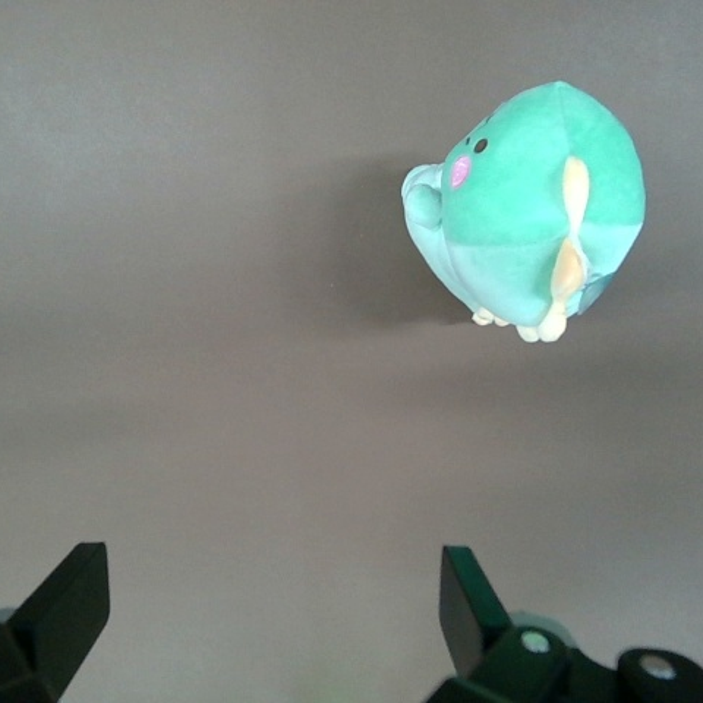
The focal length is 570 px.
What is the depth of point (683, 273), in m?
0.452
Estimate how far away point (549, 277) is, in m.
0.283
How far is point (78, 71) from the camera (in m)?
0.427
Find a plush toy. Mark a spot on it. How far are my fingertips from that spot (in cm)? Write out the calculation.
Where the fingertips would meet: pixel (279, 560), depth ≈ 16.4 cm
Plush toy: pixel (526, 223), depth ≈ 27.8 cm
Forward = object depth - fingertip depth = 27.8 - 16.4 = 11.4 cm
Right of the fingertips ≈ 11.4 cm
Down from the fingertips ≈ -12.4 cm
Straight-line distance = sqrt(forward^2 + right^2 + down^2) = sqrt(11.4^2 + 11.4^2 + (-12.4)^2) = 20.3 cm
